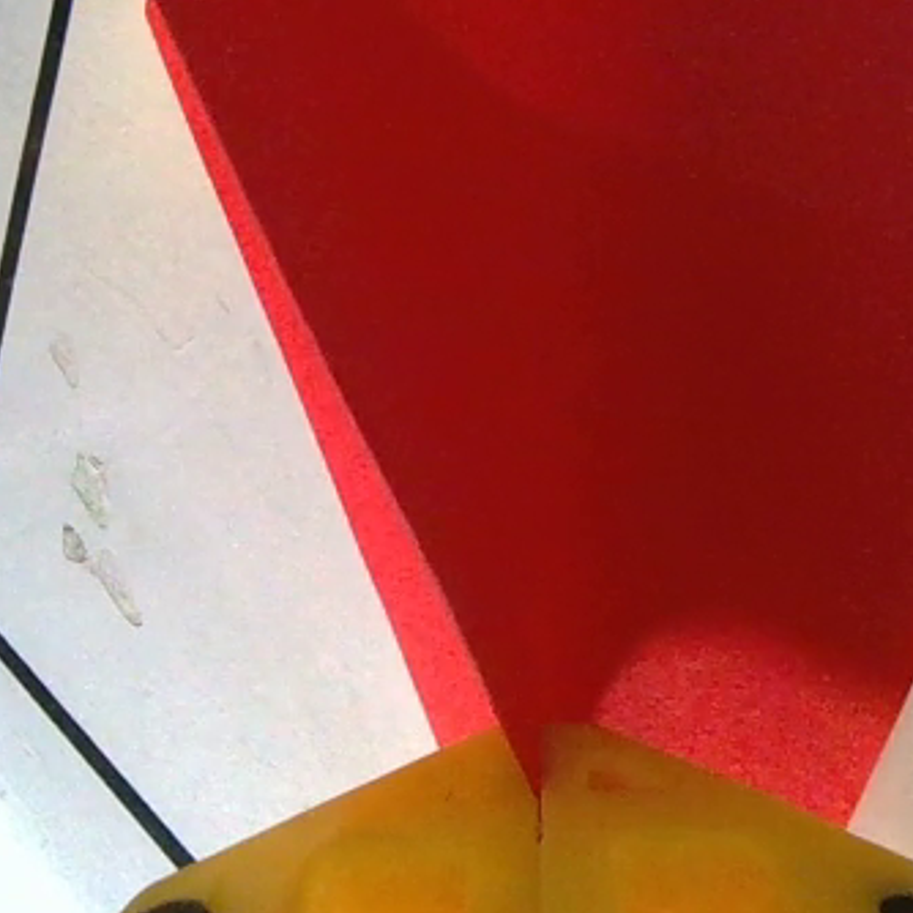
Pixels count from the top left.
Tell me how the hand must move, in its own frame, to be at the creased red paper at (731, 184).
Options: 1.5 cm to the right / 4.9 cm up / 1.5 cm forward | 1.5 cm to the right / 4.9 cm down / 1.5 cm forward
1.5 cm to the right / 4.9 cm up / 1.5 cm forward
